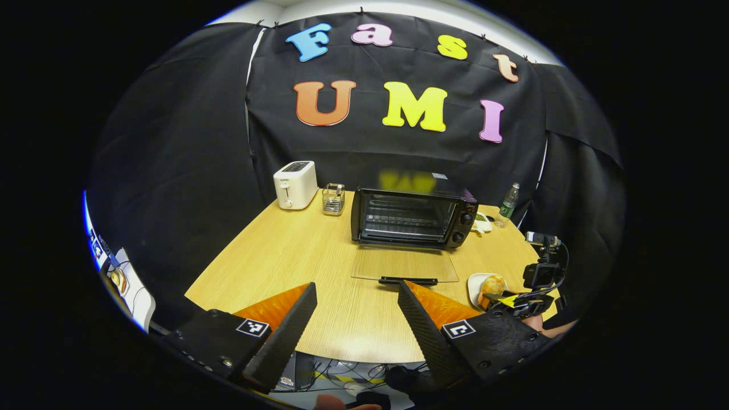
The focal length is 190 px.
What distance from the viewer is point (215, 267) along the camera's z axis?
0.347m

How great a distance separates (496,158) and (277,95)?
3.943 feet

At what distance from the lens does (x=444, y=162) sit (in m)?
0.822

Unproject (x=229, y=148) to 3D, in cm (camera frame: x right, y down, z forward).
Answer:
(-62.1, -32.5, 63.4)

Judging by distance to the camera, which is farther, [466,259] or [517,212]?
[517,212]

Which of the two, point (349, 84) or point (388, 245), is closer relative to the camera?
point (388, 245)

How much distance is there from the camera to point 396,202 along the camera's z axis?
0.608 m

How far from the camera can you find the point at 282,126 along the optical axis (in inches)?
28.97

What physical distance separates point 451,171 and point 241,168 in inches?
42.05

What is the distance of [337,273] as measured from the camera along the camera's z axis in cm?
41.1

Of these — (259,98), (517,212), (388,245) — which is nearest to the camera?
(388,245)

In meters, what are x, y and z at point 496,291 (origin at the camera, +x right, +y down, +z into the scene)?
(0.297, 0.204, 0.282)

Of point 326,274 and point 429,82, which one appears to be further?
point 429,82

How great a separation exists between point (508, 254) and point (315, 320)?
0.609 meters

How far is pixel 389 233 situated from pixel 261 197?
0.786 meters

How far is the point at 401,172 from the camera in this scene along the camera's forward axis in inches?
21.78

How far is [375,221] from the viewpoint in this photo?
0.531 metres

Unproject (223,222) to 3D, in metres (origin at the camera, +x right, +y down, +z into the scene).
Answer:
(-0.679, 0.067, 0.695)

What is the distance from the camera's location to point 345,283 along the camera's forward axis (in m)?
0.382

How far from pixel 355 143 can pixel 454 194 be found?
1.845ft

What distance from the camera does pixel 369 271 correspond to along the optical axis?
0.419 metres

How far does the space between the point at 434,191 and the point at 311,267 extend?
373mm

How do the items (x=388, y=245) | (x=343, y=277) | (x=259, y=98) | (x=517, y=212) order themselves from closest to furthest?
(x=343, y=277)
(x=388, y=245)
(x=259, y=98)
(x=517, y=212)
